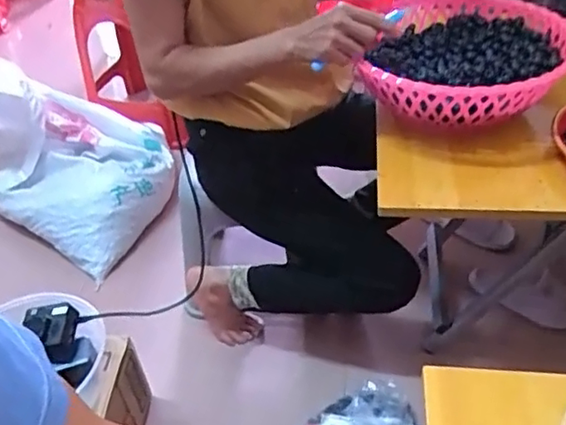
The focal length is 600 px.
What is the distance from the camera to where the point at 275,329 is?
51.45 inches

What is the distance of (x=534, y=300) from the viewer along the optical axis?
122.7 cm

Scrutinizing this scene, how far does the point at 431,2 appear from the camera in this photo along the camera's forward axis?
38.20 inches

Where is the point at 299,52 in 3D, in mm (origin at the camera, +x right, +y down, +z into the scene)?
(21, -210, 789)

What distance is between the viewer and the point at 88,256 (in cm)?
137.5

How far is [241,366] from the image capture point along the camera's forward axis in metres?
1.23

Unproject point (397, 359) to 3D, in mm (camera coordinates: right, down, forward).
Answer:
(230, 298, 1205)

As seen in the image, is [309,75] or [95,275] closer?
[309,75]

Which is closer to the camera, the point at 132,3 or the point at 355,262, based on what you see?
the point at 132,3

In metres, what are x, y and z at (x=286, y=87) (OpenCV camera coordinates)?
(0.006, -0.200, 0.958)

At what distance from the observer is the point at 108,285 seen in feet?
4.53

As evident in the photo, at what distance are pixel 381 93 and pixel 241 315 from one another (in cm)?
63.4

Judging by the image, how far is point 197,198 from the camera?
1120 millimetres

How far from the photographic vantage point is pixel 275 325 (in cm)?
131.1

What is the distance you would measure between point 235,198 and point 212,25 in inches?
13.02

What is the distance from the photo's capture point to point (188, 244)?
118.5 cm

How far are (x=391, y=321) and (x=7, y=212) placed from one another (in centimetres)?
97.0

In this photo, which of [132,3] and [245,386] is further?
[245,386]

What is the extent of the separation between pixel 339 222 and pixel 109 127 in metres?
0.76

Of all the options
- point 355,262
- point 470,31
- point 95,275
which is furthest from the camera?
point 95,275

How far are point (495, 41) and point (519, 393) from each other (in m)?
0.56

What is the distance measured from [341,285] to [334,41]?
17.79 inches

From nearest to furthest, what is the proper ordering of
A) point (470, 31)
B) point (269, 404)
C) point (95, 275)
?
point (470, 31)
point (269, 404)
point (95, 275)
